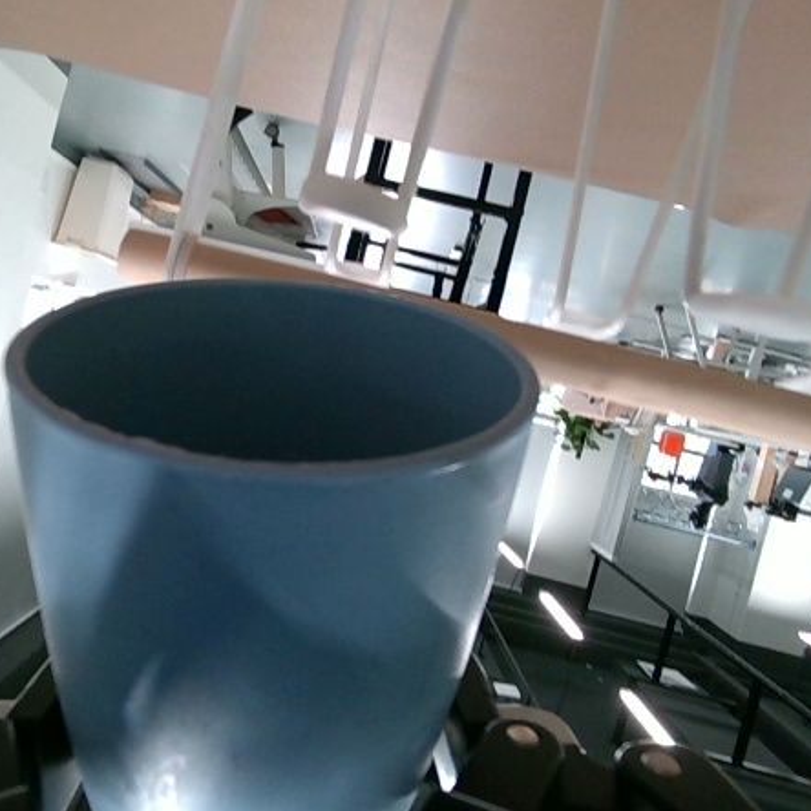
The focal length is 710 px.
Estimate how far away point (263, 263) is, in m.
0.201
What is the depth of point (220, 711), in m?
0.086
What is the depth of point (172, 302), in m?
0.119
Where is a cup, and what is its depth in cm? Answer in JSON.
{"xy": [269, 468], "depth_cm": 7.3}
